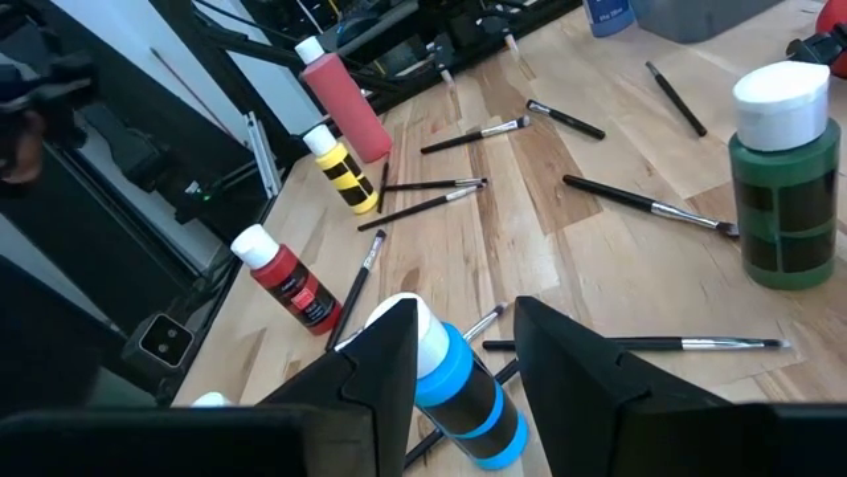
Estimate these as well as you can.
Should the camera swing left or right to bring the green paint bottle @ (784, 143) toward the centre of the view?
right

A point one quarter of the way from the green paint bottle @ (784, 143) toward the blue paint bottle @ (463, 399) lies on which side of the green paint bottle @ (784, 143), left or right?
left

